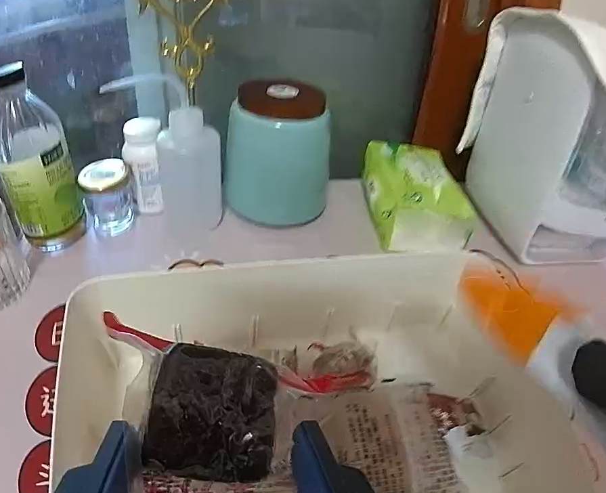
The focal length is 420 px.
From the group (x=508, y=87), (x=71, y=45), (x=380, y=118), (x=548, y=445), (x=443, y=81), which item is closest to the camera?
(x=548, y=445)

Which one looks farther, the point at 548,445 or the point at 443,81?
the point at 443,81

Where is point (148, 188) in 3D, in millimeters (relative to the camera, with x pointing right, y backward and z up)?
(-157, -412, 64)

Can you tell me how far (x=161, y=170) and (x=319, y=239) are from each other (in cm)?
17.5

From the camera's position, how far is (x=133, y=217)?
42.5 centimetres

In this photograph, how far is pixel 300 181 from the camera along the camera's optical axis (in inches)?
16.34

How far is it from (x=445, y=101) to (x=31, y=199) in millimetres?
503

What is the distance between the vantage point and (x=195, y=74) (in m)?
0.43

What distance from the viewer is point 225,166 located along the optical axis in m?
0.43

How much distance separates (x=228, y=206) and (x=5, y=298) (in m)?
0.25

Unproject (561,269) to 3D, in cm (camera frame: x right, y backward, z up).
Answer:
(35.2, -48.4, -1.1)

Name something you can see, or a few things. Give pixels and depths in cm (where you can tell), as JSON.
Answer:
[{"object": "clear packet", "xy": [211, 458]}, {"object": "printed wrapper", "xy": [393, 445], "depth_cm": 23.5}]

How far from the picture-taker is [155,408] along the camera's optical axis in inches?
4.08

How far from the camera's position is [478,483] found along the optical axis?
0.859ft

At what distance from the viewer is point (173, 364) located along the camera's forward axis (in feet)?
0.36

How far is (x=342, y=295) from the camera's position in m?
0.32

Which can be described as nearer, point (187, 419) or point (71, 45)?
point (187, 419)

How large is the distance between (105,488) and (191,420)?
0.04 meters
